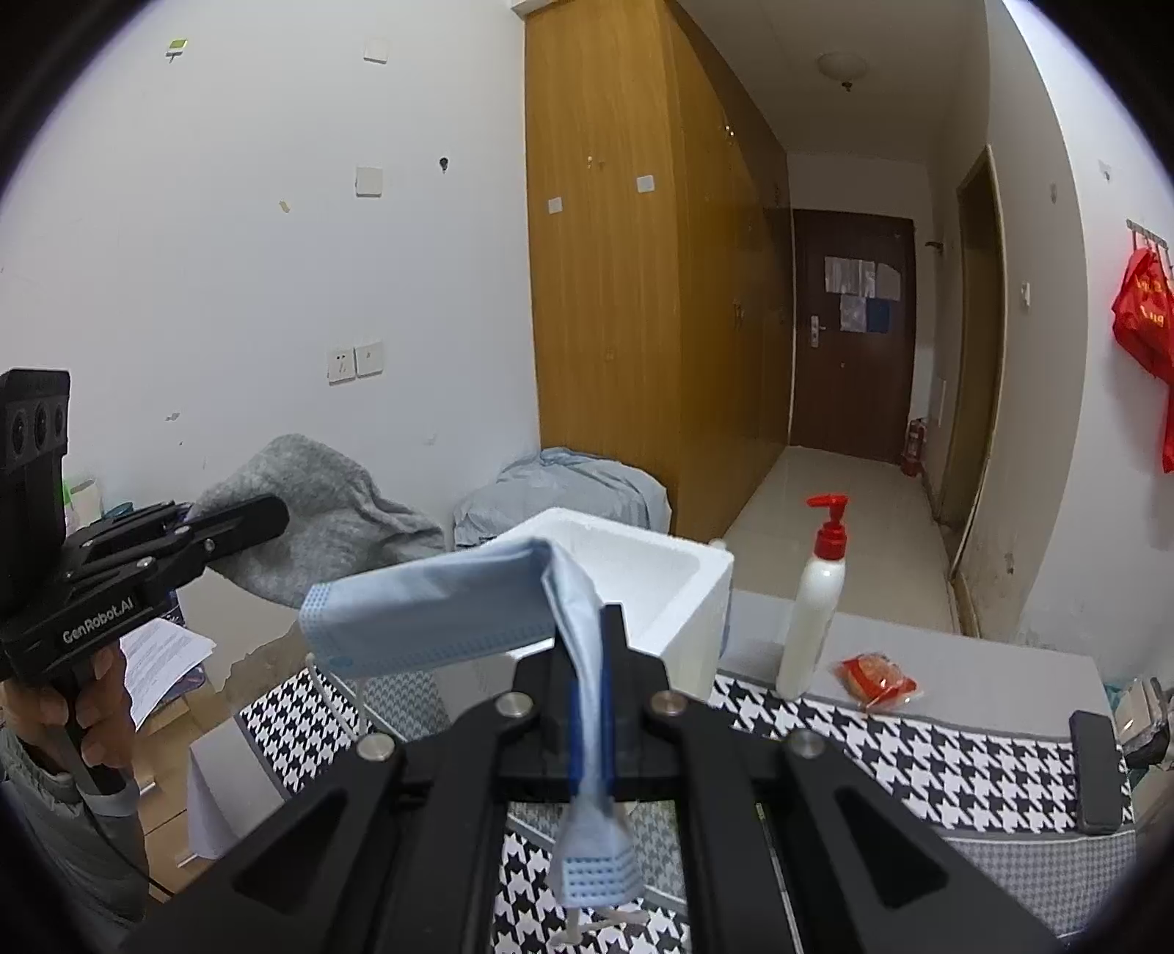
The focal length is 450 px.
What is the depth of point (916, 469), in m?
2.830
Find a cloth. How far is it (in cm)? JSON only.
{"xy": [552, 478], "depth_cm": 157.6}
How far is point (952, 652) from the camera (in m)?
0.373
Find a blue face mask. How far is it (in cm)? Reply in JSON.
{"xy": [495, 597], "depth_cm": 11.4}
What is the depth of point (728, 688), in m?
0.397
